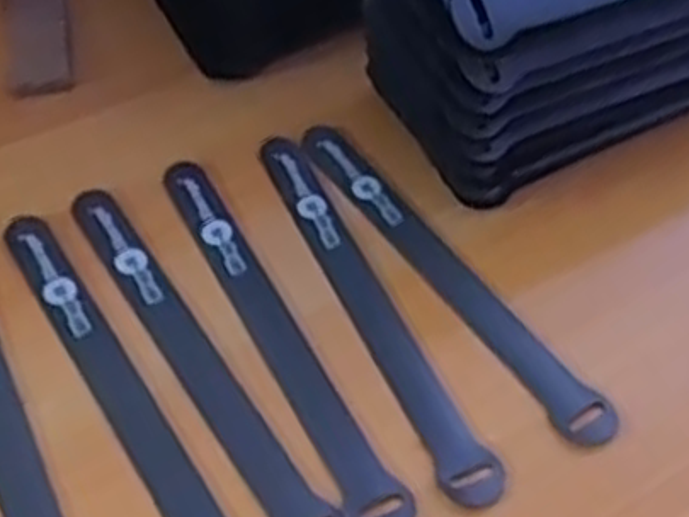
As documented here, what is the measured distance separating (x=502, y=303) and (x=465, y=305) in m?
0.017

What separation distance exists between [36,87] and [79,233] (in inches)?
4.05

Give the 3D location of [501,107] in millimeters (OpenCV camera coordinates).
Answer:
(66, -63, 453)

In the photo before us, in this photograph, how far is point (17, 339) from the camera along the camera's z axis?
46.6 centimetres

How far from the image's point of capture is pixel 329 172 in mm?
522

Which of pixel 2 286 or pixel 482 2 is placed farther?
pixel 2 286

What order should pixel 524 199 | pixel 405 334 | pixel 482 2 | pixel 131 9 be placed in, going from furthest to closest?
pixel 131 9 → pixel 524 199 → pixel 405 334 → pixel 482 2

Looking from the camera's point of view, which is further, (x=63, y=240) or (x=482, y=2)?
(x=63, y=240)

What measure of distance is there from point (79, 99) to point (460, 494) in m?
0.280

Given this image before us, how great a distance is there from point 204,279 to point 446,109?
12.9 centimetres

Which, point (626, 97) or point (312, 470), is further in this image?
point (626, 97)

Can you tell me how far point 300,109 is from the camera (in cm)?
54.5

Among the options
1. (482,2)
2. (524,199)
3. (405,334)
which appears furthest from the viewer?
(524,199)

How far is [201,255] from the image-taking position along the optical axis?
1.610ft

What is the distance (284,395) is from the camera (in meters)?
0.448

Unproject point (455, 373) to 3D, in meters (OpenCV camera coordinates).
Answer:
(0.046, 0.048, 0.454)

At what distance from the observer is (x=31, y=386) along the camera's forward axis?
453mm

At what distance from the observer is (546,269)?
493 millimetres

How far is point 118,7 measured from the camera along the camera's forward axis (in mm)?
599

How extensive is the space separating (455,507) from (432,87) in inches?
6.96

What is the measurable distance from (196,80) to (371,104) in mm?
96

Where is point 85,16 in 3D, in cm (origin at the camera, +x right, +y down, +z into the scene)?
(-13.6, -12.9, 59.2)

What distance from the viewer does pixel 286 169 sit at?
0.522m
